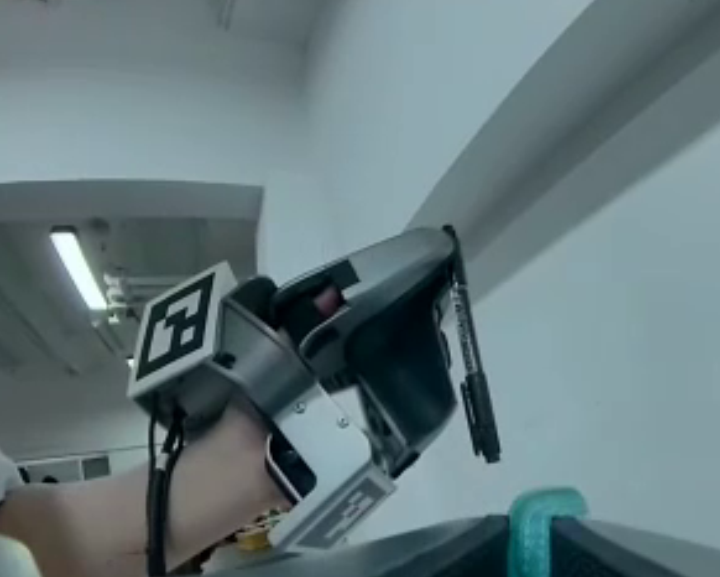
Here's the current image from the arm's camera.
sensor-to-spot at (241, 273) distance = 154.1 inches
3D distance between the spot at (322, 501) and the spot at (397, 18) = 42.5 inches
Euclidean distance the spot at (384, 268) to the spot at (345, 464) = 4.0 inches
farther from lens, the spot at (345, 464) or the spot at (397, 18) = The spot at (397, 18)
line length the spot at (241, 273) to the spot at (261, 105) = 92.2 inches
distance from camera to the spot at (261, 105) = 69.8 inches
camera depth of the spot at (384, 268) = 8.3 inches
